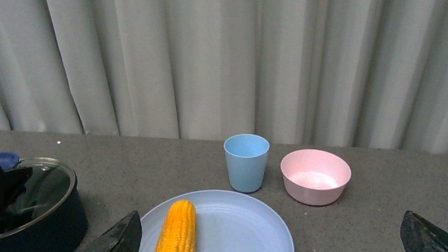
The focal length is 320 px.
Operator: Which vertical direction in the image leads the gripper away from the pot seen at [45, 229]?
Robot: up
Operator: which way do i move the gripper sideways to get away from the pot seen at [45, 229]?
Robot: right
